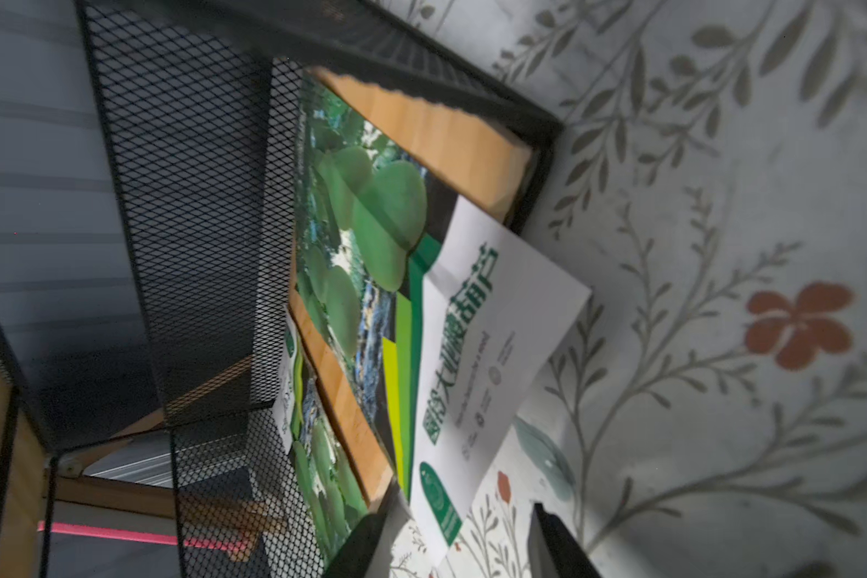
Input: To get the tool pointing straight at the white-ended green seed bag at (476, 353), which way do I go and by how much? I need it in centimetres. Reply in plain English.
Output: Lining up the fingers on the white-ended green seed bag at (476, 353) means moving them 0.3 cm to the right and 3.7 cm up.
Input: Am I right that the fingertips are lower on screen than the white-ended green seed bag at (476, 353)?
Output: Yes.
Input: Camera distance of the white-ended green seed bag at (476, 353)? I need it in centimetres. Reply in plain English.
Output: The camera sees the white-ended green seed bag at (476, 353) at a depth of 9.8 cm.
